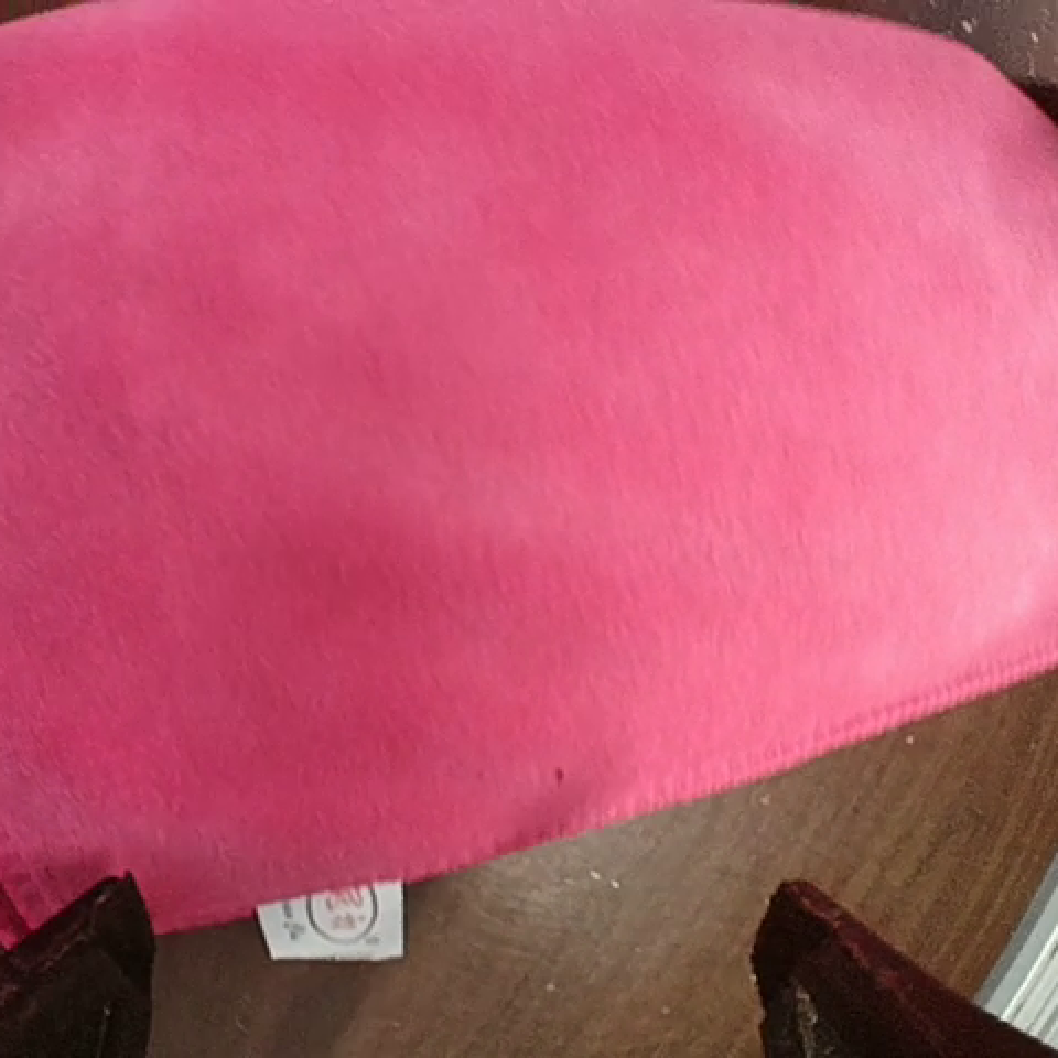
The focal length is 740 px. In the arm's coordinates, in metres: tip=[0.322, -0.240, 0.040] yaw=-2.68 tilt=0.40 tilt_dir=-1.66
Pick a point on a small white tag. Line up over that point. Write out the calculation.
Small white tag: pixel (347, 924)
Where the gripper would land: (423, 859)
Error right in the image ≈ -0.012 m
Error up in the image ≈ -0.017 m
Image right, in the arm's axes = (cos(yaw), sin(yaw)) = (cos(-2.68), sin(-2.68)) = (-0.895, -0.445)
Image up, in the arm's axes = (-sin(yaw), cos(yaw)) = (0.445, -0.895)
Move = error right × image right + error up × image up = -0.012 × (-0.895, -0.445) + (-0.017) × (0.445, -0.895) = (0.003, 0.021) m
Goal = tip + move = (0.322, -0.240) + (0.003, 0.021) = (0.325, -0.219) m
Length of the move = √(0.003² + 0.021²) = 0.021 m
Lined up already (within 0.02 m)? 0.021 ≥ 0.02, so no
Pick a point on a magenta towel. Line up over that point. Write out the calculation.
Magenta towel: pixel (386, 439)
Where the gripper would land: (423, 859)
Error right in the image ≈ -0.006 m
Error up in the image ≈ 0.068 m
Image right, in the arm's axes = (cos(yaw), sin(yaw)) = (cos(-2.68), sin(-2.68)) = (-0.895, -0.445)
Image up, in the arm's axes = (-sin(yaw), cos(yaw)) = (0.445, -0.895)
Move = error right × image right + error up × image up = -0.006 × (-0.895, -0.445) + 0.068 × (0.445, -0.895) = (0.036, -0.058) m
Goal = tip + move = (0.322, -0.240) + (0.036, -0.058) = (0.358, -0.298) m
Length of the move = √(0.036² + (-0.058)²) = 0.068 m
Lined up already (within 0.02 m)? 0.068 ≥ 0.02, so no
